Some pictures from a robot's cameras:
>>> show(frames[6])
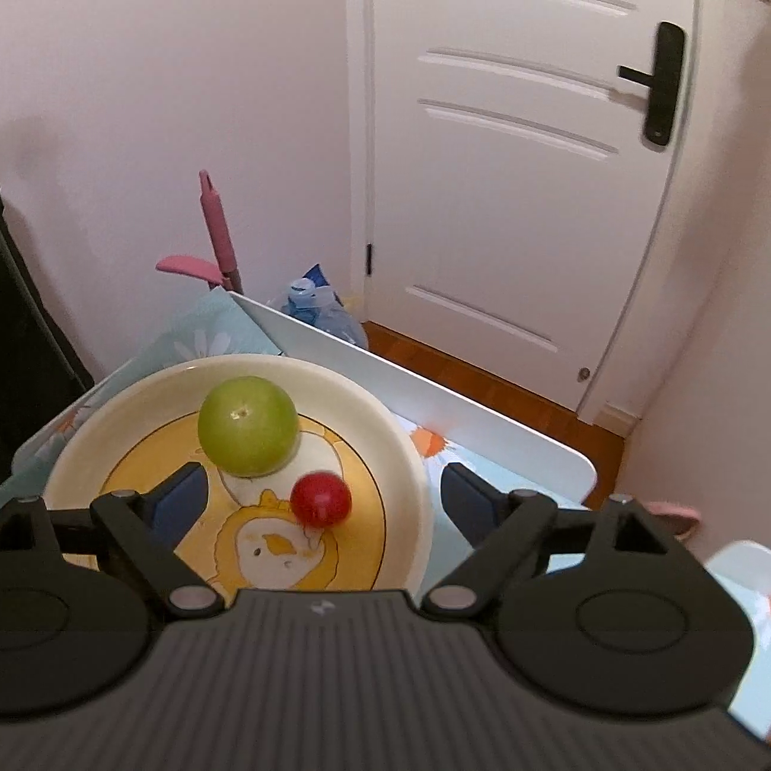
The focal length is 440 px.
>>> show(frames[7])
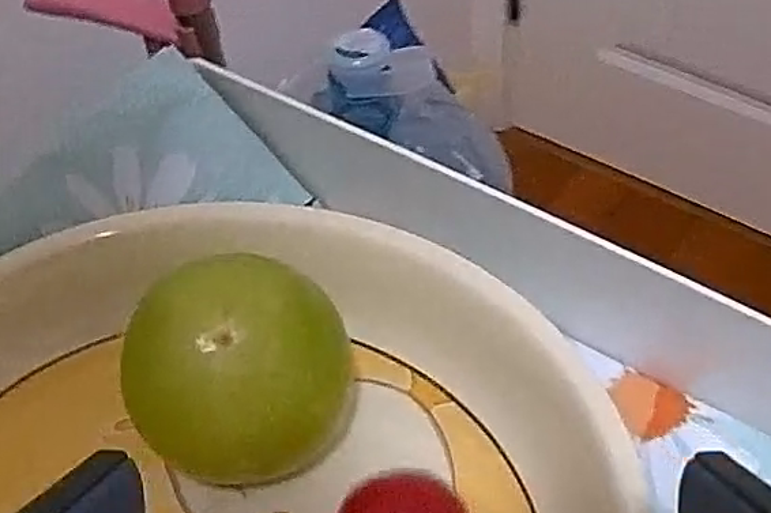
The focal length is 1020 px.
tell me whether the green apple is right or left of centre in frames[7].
Left

